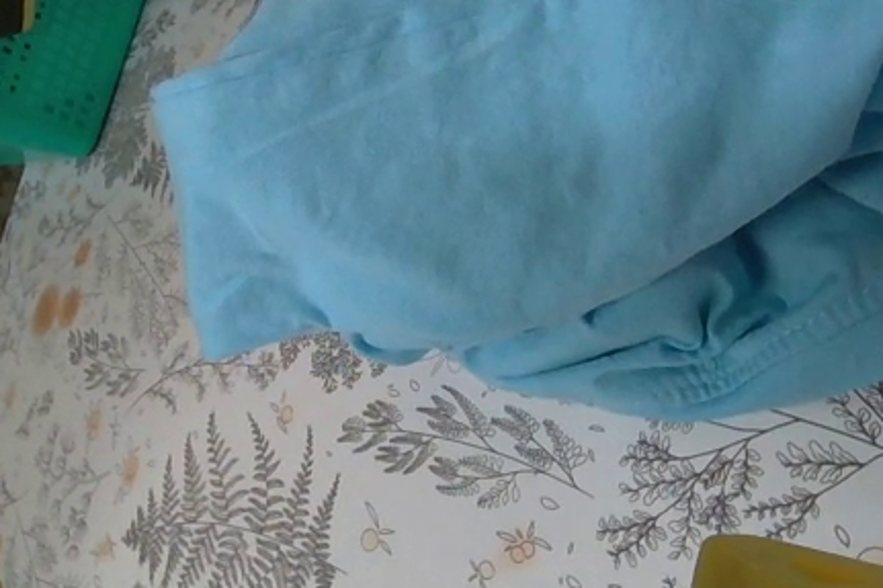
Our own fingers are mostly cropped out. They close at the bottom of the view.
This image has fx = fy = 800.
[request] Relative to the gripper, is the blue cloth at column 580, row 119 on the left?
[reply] No.
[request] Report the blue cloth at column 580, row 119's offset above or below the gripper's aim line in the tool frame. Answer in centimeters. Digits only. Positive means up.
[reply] 2.6
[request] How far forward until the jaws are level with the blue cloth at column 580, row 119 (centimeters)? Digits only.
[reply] 11.2
